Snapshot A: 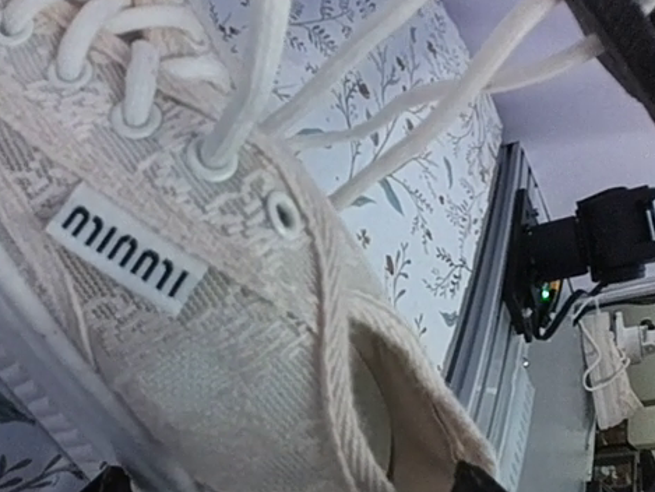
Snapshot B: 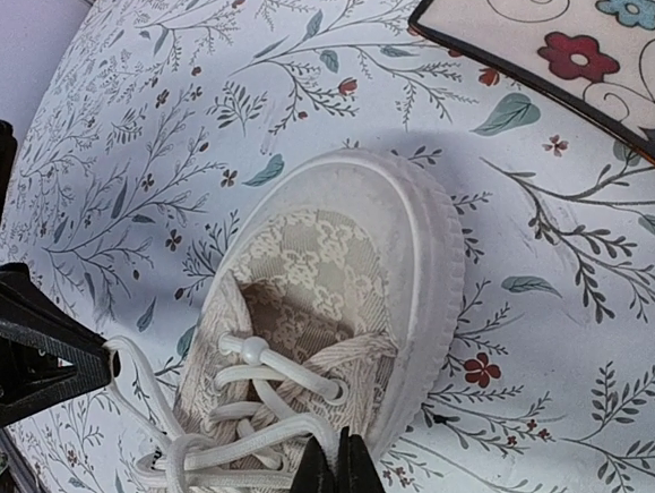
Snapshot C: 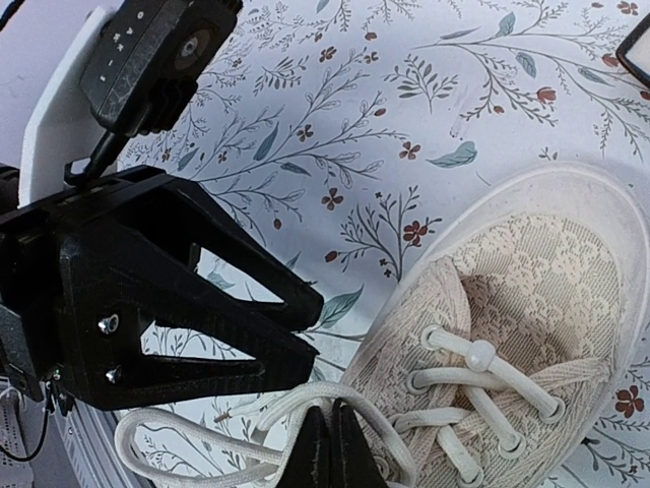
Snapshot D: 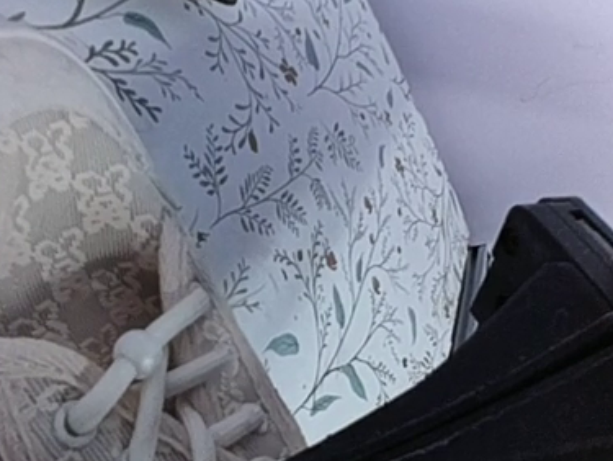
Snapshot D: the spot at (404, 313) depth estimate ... 38 cm
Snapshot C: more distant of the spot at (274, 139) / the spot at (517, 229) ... the spot at (274, 139)
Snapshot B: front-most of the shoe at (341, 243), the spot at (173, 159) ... the shoe at (341, 243)
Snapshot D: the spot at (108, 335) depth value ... 12 cm
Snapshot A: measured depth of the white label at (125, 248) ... 7 cm
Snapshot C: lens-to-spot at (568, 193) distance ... 9 cm
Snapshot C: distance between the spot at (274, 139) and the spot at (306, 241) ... 9 cm
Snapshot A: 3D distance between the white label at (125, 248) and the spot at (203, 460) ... 4 cm
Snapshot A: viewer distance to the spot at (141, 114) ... 8 cm
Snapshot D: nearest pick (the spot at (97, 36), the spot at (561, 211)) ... the spot at (561, 211)
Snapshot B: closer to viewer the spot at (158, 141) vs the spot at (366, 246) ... the spot at (366, 246)
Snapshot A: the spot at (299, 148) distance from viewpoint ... 21 cm
